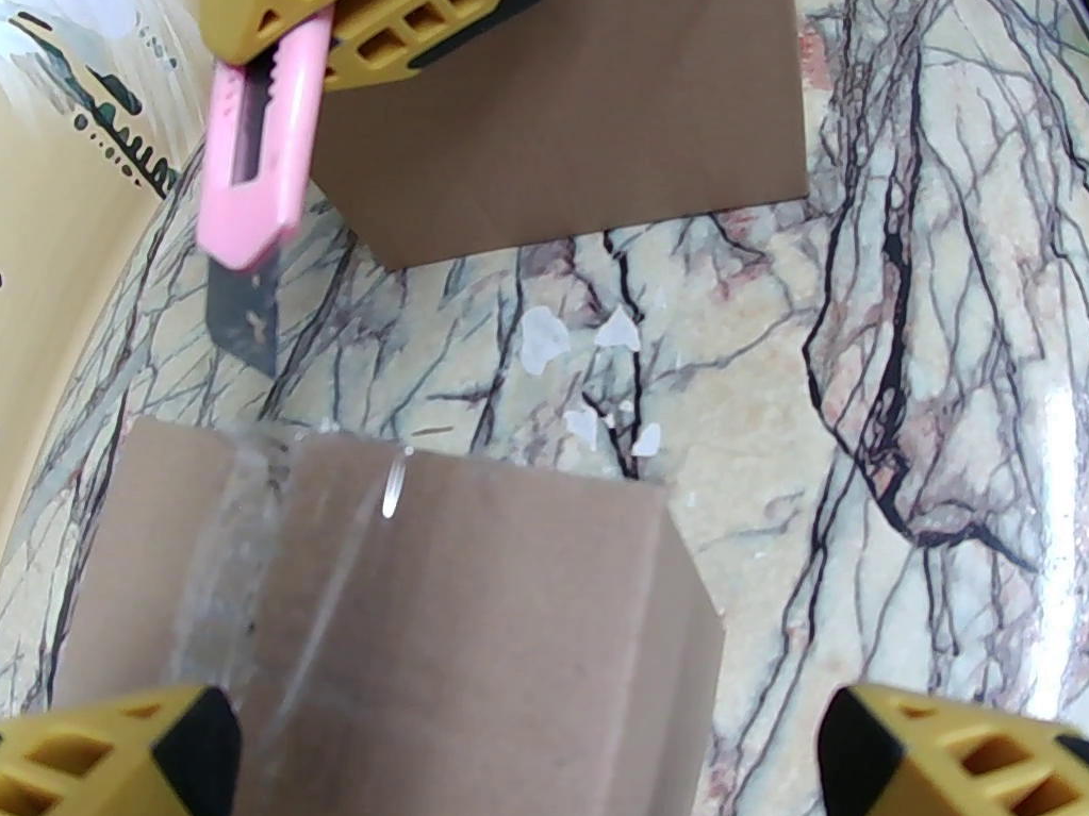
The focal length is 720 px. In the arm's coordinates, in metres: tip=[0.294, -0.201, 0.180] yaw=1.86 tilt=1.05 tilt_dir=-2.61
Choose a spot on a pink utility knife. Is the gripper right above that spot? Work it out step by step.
Pink utility knife: pixel (258, 170)
Spot straight below the gripper: (680, 728)
Gap right in the picture: about -0.040 m
Gap up in the picture: about 0.096 m
Picture right, in the arm's axes = (cos(yaw), sin(yaw)) = (cos(1.86), sin(1.86)) = (-0.285, 0.958)
Picture up, in the arm's axes = (-sin(yaw), cos(yaw)) = (-0.958, -0.285)
Move = gap right * picture right + gap up * picture up = -0.040 * (-0.285, 0.958) + 0.096 * (-0.958, -0.285) = (-0.081, -0.066) m
Target = tip + move = (0.294, -0.201) + (-0.081, -0.066) = (0.213, -0.267) m
Distance to move = sqrt((-0.081)^2 + (-0.066)^2) = 0.104 m
Lined up (within 0.02 m)? 0.104 >= 0.02, so no
